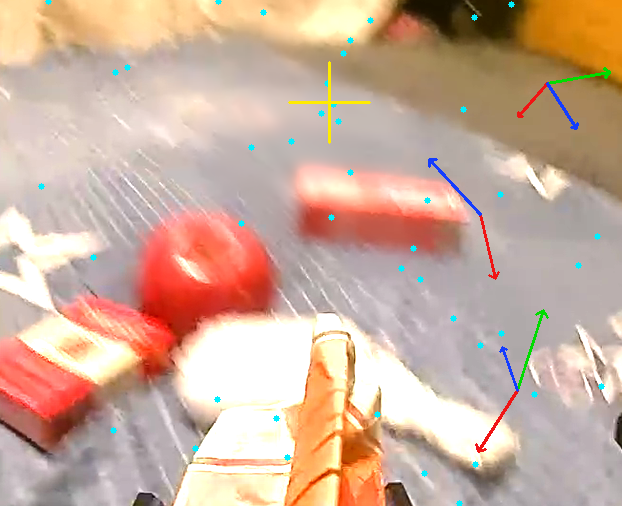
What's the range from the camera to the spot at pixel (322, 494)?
Somewhere near 0.093 m.
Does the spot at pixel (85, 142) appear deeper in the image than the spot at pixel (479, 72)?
nope
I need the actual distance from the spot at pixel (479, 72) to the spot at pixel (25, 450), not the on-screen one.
~1.233 m
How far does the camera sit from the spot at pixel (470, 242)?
It's 0.480 m away.
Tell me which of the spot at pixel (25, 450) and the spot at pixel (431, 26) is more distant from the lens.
The more distant is the spot at pixel (431, 26).
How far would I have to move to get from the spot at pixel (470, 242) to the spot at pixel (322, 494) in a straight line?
Close to 0.413 m.
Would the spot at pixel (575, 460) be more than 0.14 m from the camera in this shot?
yep
